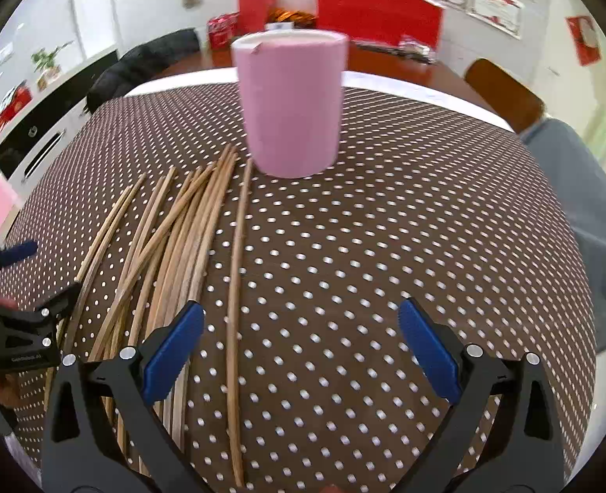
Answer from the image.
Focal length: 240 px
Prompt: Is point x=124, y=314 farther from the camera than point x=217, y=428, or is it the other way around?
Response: Point x=124, y=314

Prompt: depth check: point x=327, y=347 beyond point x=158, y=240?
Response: Nope

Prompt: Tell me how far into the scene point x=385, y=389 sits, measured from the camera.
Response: ~109 mm

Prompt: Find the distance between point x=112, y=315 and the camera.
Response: ~116 mm

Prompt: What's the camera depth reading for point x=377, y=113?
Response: ~254 mm

